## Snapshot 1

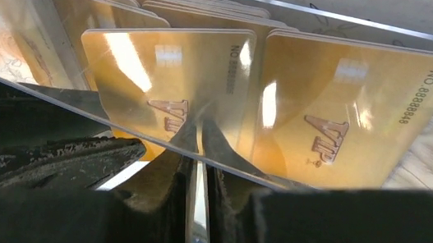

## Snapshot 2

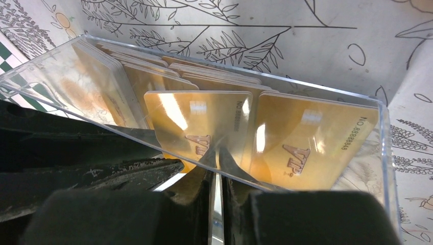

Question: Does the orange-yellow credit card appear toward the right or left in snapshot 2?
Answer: right

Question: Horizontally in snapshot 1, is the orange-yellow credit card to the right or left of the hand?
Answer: right

